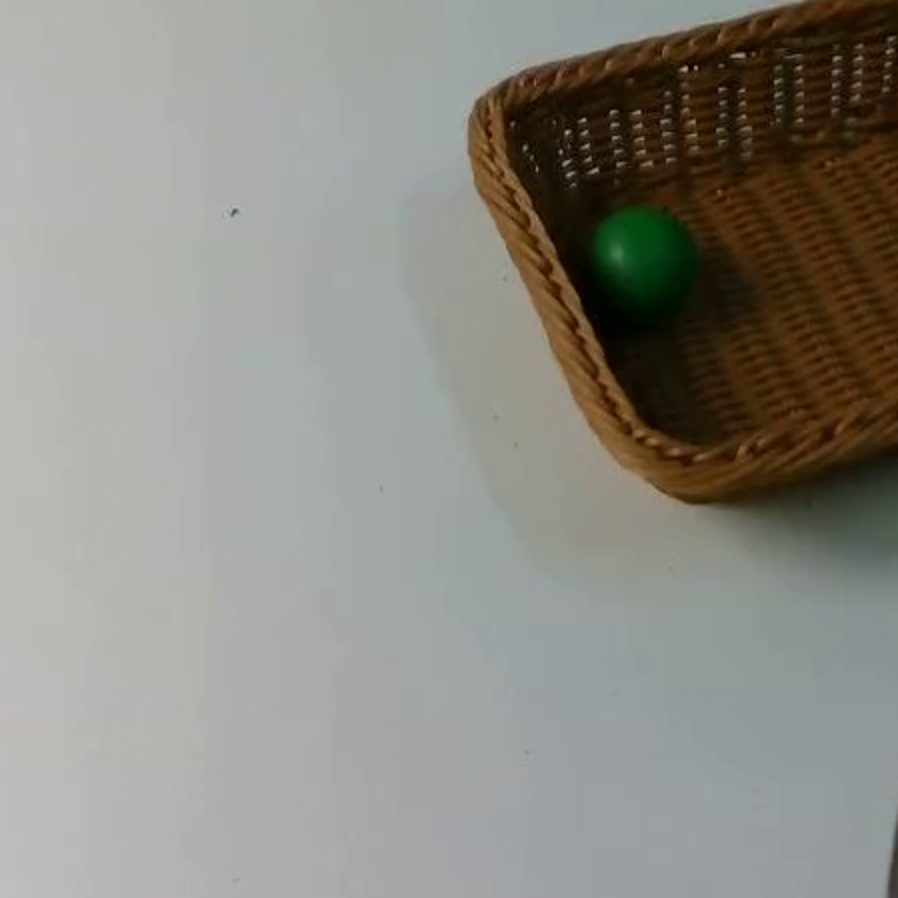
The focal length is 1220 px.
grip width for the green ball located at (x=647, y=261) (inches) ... 1.6
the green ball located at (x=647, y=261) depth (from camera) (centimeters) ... 45.9
